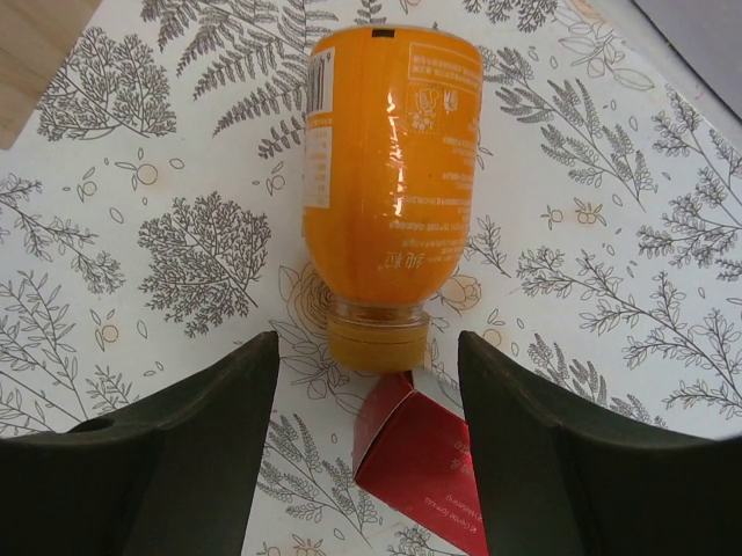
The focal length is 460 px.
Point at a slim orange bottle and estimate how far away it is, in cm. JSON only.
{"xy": [395, 92], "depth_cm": 13.8}
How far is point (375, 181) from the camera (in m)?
0.145
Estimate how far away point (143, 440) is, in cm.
6.4
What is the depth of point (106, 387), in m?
0.200
